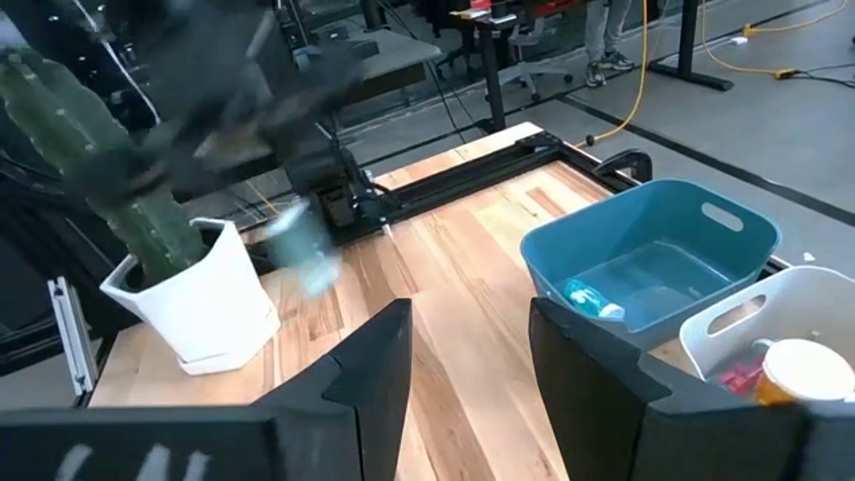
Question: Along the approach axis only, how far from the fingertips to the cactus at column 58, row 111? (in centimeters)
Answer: 29 cm

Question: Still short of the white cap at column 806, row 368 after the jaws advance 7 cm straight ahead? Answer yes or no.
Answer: Yes

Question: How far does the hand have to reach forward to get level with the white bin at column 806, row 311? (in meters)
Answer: 0.21 m

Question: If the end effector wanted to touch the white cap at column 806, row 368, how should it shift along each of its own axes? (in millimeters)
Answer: Right: 235 mm, down: 124 mm, forward: 142 mm

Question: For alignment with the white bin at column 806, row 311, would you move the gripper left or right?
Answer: Right

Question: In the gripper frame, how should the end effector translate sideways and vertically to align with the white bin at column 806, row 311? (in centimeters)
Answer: Right: 29 cm, down: 12 cm

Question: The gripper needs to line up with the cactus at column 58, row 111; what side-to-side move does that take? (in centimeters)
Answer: Left: 34 cm

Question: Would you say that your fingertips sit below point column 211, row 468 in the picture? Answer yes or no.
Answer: No

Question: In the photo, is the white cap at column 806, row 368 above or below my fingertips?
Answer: Below

